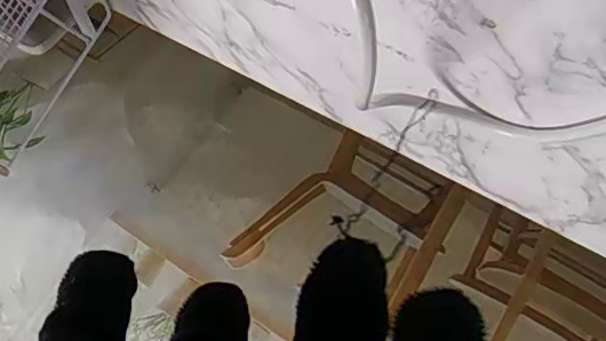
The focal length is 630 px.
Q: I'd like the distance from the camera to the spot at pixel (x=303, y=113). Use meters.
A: roughly 0.803 m
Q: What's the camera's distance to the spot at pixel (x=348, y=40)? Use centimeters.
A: roughly 37.4 cm
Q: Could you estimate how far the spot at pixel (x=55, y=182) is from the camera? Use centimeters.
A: roughly 74.4 cm
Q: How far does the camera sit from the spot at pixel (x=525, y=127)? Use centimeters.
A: roughly 35.6 cm
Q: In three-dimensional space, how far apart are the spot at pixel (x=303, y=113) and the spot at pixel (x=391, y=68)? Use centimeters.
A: roughly 43.2 cm
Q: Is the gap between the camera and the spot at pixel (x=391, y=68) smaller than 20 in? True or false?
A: true
